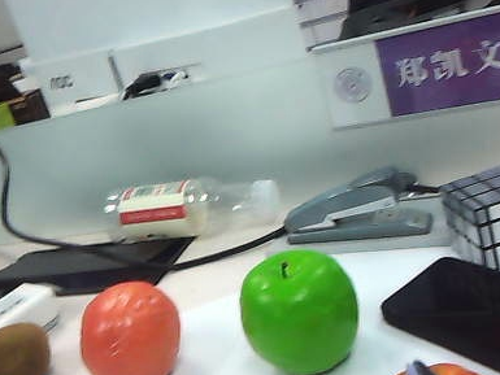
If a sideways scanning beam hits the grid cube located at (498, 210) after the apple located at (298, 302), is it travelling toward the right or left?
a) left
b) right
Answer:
b) right
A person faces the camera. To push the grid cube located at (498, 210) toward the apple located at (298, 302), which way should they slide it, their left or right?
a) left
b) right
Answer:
b) right
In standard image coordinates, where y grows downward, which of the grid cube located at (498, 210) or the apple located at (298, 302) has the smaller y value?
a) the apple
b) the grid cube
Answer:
b) the grid cube
